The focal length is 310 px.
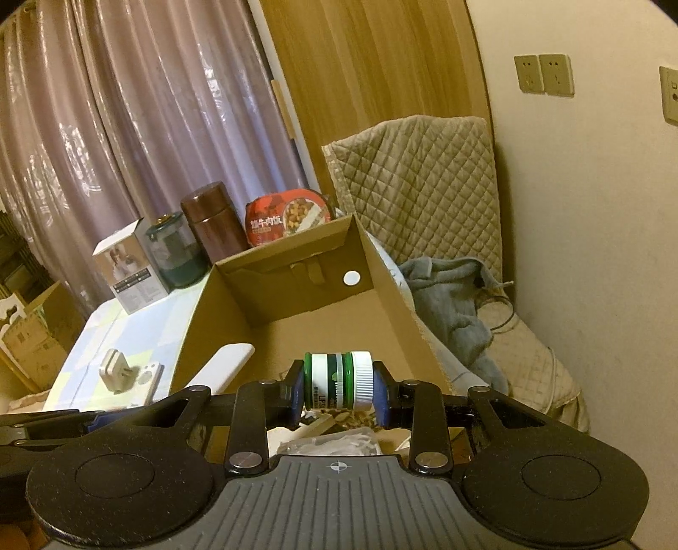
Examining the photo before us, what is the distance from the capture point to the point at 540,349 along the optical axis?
66.2cm

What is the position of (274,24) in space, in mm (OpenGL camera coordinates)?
(-137, 593, -502)

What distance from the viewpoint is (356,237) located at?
437 millimetres

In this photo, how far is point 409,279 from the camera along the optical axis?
765 mm

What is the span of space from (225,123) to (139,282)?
3.195 ft

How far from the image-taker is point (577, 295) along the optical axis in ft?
2.002

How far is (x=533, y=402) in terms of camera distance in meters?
0.565

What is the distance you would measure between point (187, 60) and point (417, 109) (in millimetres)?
1181

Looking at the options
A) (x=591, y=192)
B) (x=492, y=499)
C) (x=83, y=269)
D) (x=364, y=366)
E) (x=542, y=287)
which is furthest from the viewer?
(x=83, y=269)

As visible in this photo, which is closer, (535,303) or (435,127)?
(435,127)

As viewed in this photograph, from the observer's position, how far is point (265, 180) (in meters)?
1.483

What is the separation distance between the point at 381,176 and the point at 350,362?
25.00 inches

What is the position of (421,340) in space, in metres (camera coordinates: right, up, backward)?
(0.061, -0.034, -0.223)

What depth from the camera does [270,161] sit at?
57.83 inches

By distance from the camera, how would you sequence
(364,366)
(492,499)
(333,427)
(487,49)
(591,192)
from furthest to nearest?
(487,49) > (591,192) > (333,427) > (364,366) > (492,499)

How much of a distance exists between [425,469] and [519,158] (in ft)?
2.766

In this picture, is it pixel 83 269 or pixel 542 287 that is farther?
pixel 83 269

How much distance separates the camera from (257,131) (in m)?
1.367

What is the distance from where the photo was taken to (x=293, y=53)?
0.550 m

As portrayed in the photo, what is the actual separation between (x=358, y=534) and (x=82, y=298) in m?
2.260

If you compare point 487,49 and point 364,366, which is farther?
point 487,49

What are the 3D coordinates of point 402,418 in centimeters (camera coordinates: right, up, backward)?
(2.1, -4.1, -9.6)

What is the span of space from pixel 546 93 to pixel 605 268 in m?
0.391
